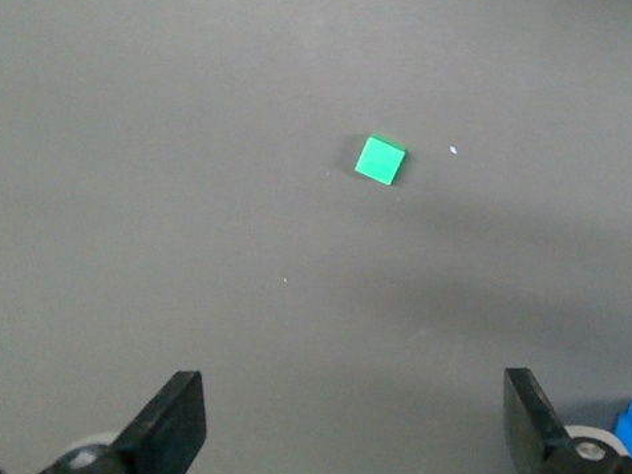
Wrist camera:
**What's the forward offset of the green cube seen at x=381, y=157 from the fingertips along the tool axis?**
Still 33.6 cm.

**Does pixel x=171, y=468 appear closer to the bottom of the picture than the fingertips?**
Yes.

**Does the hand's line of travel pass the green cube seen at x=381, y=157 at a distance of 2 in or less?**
No

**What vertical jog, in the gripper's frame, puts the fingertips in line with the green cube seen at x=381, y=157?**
Shift 8.2 cm up.

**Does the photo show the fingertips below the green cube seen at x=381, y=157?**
Yes.

